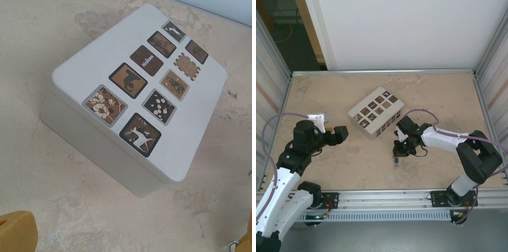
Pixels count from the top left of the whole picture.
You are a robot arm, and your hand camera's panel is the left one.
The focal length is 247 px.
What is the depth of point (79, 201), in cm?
28.6
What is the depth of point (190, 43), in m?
0.394
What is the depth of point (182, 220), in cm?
33.9
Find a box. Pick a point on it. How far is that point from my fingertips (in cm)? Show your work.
Where the fingertips would meet: at (140, 219), depth ~ 9.4 cm
Box: at (140, 100), depth ~ 28.6 cm
Forward = object depth - fingertip depth = 28.6 - 9.4 = 19.2 cm
Right of the fingertips ~ 0.3 cm
Down from the fingertips ~ -6.8 cm
Distance = sqrt(forward**2 + right**2 + down**2) = sqrt(19.2**2 + 0.3**2 + (-6.8)**2) = 20.4 cm
